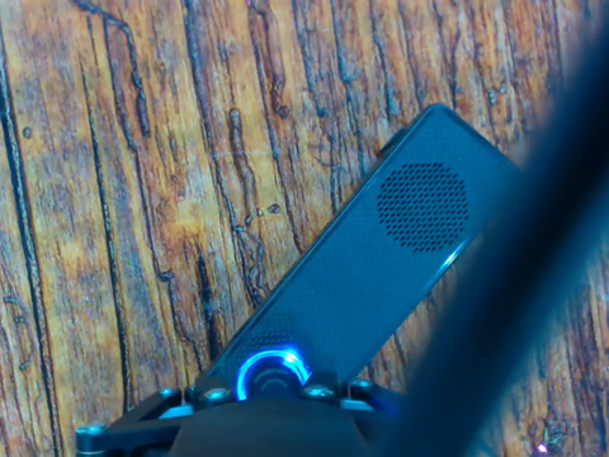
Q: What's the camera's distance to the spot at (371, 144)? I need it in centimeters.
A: 33.3
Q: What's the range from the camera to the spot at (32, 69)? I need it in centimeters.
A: 30.3
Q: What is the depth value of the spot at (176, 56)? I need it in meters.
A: 0.313
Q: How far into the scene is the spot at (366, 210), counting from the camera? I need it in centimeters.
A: 28.4
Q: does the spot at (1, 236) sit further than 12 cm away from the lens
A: yes
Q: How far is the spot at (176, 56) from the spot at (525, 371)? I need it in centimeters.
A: 27.5
